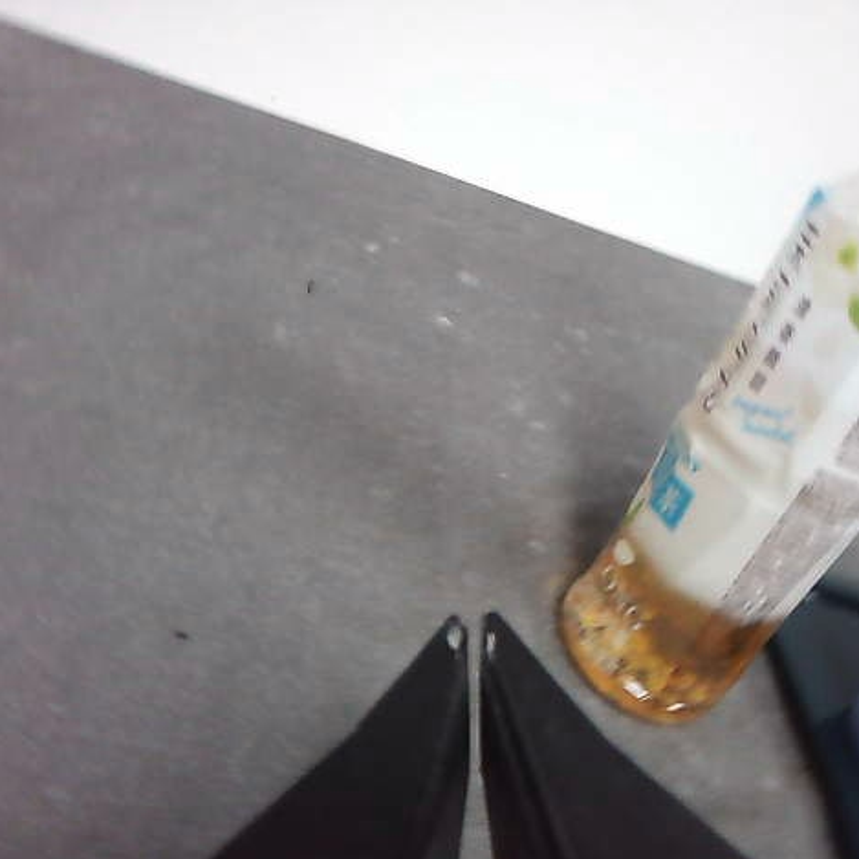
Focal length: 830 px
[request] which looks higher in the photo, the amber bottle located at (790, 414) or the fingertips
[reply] the amber bottle located at (790, 414)
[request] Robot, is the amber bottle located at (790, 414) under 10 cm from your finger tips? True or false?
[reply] false
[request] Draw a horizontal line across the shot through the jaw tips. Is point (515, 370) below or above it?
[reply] above
